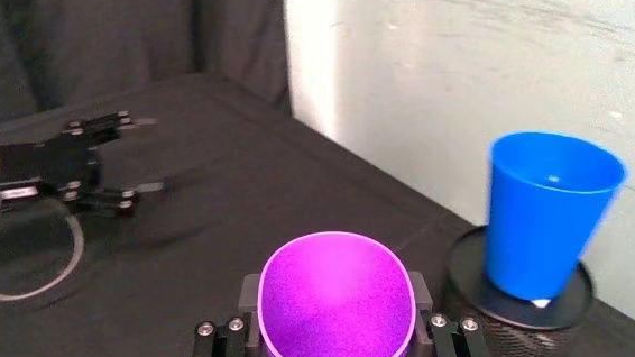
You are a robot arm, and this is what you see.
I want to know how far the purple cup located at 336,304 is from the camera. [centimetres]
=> 17.1cm.
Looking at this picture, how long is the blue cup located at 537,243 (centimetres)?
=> 9.2cm.
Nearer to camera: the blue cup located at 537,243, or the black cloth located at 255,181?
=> The blue cup.
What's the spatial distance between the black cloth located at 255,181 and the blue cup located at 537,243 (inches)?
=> 14.2in.
